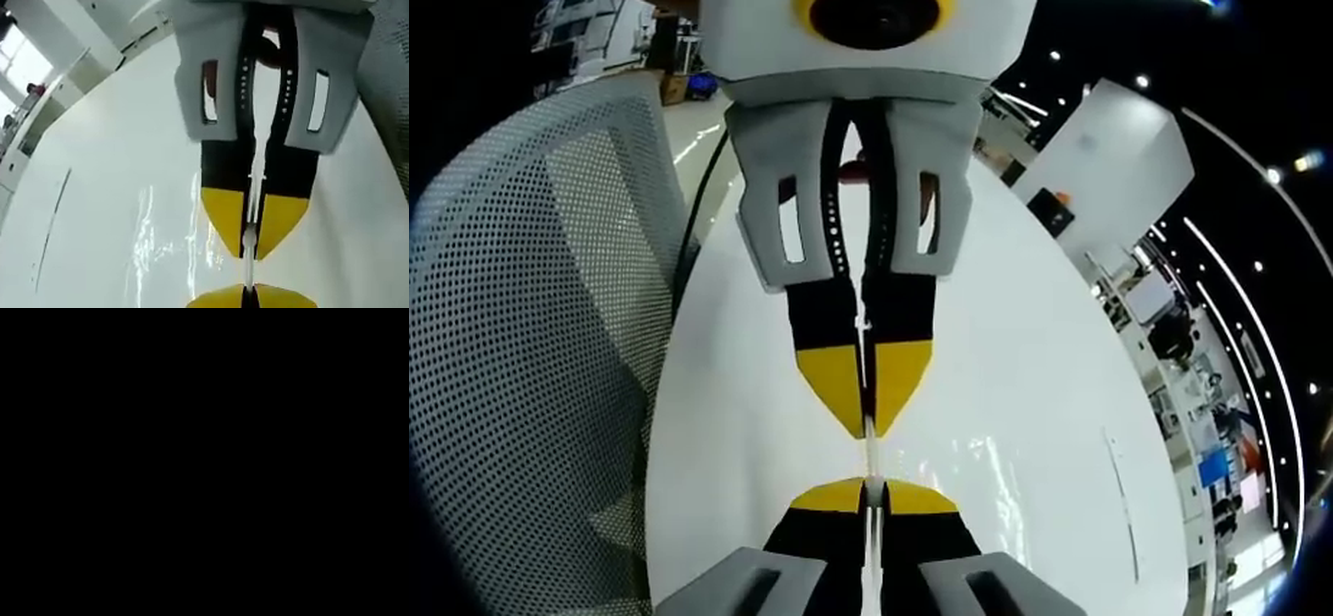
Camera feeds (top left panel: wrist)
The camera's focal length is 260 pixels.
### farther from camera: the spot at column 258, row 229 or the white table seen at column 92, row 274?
white table seen at column 92, row 274

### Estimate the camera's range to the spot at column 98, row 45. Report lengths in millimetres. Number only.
3301

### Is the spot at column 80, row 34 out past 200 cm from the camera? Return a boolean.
true

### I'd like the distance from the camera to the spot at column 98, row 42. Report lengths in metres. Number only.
3.287

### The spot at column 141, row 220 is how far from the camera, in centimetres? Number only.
30.6

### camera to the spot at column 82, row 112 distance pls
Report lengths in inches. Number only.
31.5

